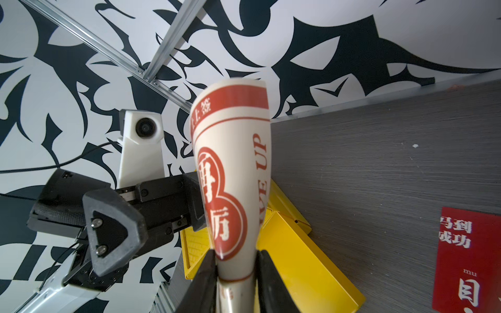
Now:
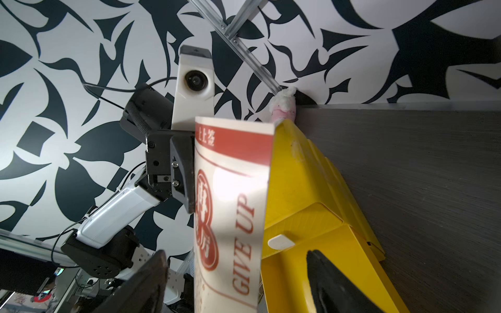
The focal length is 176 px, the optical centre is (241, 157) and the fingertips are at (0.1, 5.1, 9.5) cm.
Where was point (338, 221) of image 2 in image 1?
[269, 212]
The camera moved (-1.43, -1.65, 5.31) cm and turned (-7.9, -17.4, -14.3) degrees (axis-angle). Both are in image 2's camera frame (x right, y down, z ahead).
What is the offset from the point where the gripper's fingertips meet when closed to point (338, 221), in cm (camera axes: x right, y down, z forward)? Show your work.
Same point in image 1: (269, 212)
Lens distortion: small
Corrected for the turn = (269, 212) rotated by (7.9, 17.4, 14.3) degrees = (313, 202)
Shift in x = 313 - 338 = -25 px
Pixels from centre = 313 - 241 = 72 px
Depth = (focal length * move right - pixels from centre * move ahead) / shift = (176 * (-1.43) - 72 * 5.31) / (-25) = (-251.68 - 382.32) / (-25) = -634 / (-25) = 25.4 cm
Right of the camera ≈ 14.1 cm
Down from the camera ≈ 8.6 cm
Offset = (right, down, depth) - fingertips = (14.1, 8.6, 25.4) - (0.1, 5.1, 9.5) = (14.0, 3.5, 15.9) cm
Between the fingers? no
